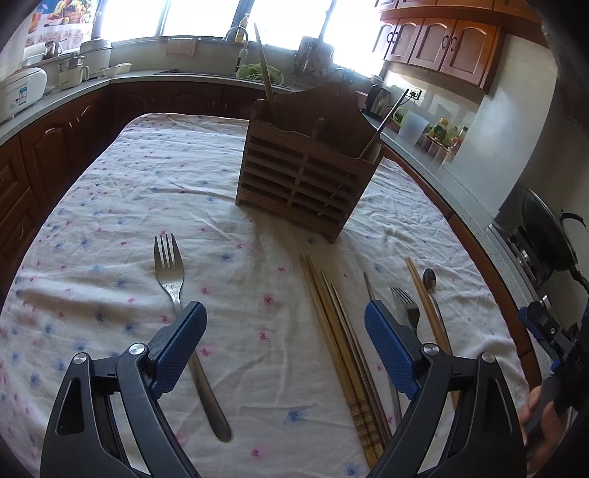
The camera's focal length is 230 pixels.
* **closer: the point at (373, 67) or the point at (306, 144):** point at (306, 144)
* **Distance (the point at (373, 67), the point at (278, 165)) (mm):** 2049
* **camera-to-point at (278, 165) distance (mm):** 246
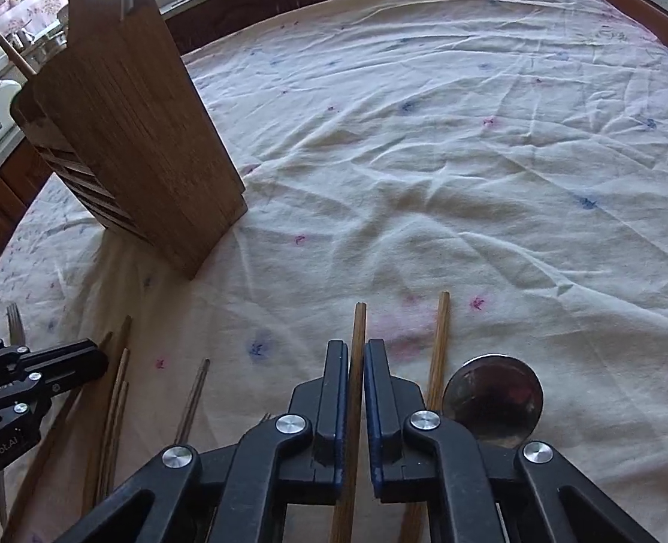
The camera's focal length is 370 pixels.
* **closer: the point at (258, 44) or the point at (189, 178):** point at (189, 178)
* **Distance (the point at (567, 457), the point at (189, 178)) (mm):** 206
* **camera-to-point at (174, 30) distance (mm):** 1021
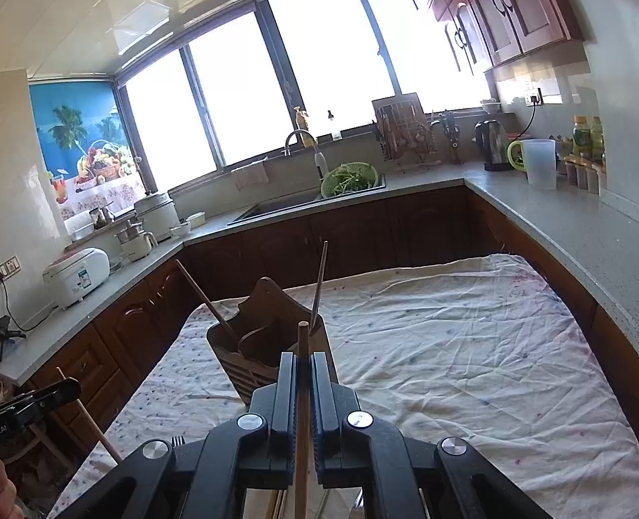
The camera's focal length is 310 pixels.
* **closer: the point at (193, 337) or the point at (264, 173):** point at (193, 337)
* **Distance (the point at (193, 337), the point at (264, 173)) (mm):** 1419
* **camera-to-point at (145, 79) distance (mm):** 1897
